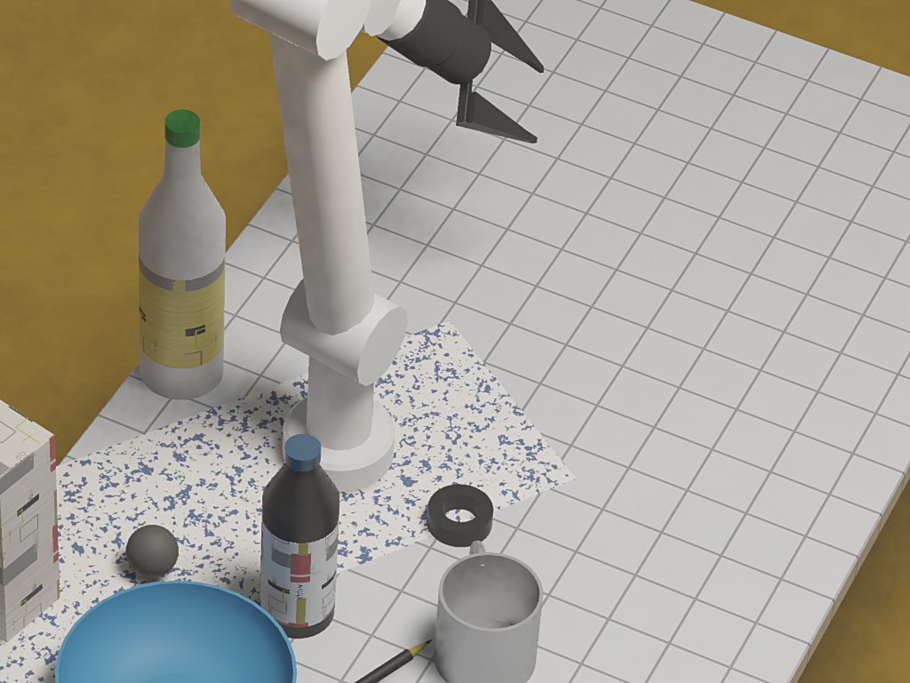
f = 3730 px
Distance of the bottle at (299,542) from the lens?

3.07m

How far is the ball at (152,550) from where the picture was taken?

3.16m

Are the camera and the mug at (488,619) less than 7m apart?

Yep

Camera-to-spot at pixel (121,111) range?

4.58m

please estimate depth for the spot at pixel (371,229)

3.52m

